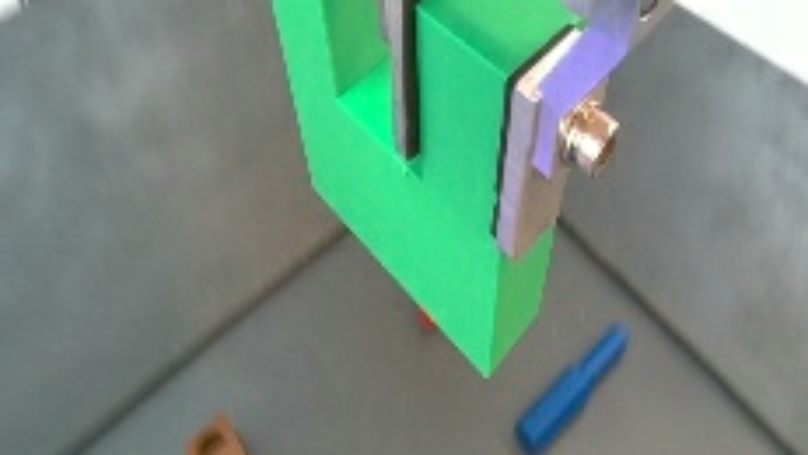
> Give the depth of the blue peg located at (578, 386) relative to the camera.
From where the picture was taken, the blue peg located at (578, 386) is about 38.2 centimeters away.
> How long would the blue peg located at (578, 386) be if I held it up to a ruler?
Measured along its longest side, the blue peg located at (578, 386) is about 10.4 centimeters.
